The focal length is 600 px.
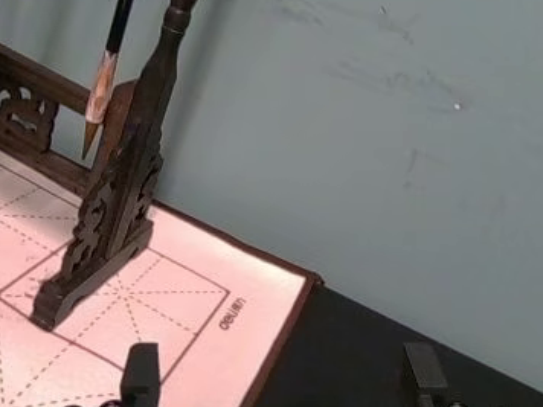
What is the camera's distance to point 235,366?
13.30 inches

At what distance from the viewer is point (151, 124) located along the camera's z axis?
0.30 metres

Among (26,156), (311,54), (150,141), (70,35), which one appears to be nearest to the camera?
(150,141)

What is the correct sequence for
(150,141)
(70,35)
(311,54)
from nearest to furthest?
(150,141) < (311,54) < (70,35)

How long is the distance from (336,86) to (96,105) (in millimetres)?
167

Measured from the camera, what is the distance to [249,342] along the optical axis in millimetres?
359

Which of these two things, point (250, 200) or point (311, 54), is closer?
point (311, 54)

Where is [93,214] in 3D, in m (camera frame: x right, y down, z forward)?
(-0.091, 0.005, 0.305)

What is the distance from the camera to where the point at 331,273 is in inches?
17.54

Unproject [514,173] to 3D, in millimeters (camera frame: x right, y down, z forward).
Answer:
(155, -20, 388)

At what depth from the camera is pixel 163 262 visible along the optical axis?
0.39 meters

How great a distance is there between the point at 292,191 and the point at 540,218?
165 millimetres

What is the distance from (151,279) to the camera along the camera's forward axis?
37.2 cm

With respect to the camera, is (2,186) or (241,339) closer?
(241,339)

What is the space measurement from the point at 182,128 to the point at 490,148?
21.0 cm

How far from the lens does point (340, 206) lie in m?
0.42

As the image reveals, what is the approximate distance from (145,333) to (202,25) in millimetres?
206

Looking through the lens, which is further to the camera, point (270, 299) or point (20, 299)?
point (270, 299)

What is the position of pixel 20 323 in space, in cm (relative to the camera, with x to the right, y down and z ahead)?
(-12.9, 6.2, 30.7)

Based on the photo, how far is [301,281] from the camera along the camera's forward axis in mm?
425

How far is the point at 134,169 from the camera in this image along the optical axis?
1.015ft

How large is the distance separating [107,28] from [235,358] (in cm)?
24.6

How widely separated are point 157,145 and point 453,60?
0.19 meters
